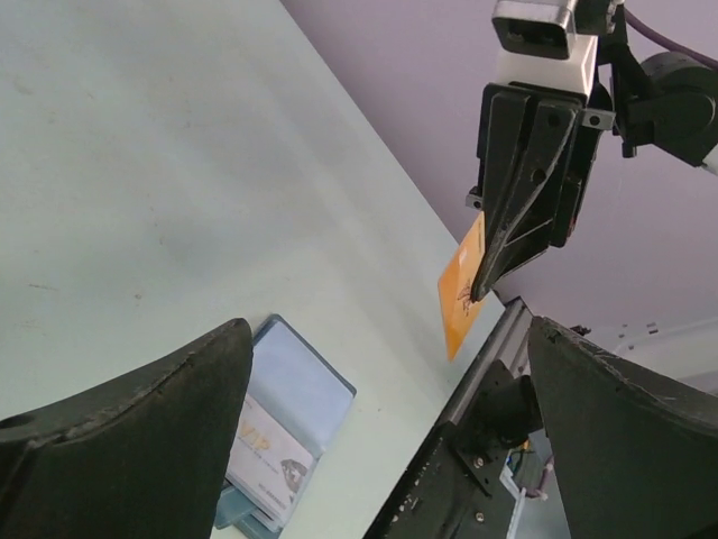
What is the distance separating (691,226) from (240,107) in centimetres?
64.3

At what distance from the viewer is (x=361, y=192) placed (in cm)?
65.6

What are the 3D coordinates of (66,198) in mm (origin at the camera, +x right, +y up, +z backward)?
(-210, 51, -361)

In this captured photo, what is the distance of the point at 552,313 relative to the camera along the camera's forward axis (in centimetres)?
81.3

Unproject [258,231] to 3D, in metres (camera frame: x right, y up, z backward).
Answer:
(-0.097, 0.037, -0.480)

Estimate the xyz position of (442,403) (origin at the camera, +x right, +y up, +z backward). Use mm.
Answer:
(94, -150, -534)

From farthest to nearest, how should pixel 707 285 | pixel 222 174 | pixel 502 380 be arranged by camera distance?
pixel 707 285 > pixel 502 380 > pixel 222 174

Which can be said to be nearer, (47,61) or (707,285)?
(47,61)

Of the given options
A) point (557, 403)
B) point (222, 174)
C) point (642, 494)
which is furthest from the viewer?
point (222, 174)

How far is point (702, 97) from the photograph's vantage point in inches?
11.89

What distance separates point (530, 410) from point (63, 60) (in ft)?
1.833

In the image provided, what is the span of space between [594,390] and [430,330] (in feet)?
1.633

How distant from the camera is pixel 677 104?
0.309 meters

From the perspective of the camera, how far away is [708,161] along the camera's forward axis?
0.327 metres

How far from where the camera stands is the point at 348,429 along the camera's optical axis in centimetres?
42.3

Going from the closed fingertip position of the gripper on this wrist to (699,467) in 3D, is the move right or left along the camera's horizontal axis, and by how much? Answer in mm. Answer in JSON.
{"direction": "right", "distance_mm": 38}

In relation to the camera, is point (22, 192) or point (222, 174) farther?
point (222, 174)

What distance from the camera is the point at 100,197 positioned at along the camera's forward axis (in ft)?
1.249

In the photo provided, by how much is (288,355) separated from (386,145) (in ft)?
1.776

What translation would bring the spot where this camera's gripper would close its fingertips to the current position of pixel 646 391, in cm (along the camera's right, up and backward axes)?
(4.3, -0.4, 6.6)

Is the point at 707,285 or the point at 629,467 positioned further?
the point at 707,285

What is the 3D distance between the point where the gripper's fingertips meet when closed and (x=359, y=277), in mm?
401

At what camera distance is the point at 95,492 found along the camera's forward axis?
7.4 cm

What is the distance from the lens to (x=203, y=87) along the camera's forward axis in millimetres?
541

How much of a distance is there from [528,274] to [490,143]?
0.568 metres

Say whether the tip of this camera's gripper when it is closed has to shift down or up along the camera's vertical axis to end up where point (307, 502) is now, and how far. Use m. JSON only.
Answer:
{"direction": "down", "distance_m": 0.155}

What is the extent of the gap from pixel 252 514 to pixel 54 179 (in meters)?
0.275
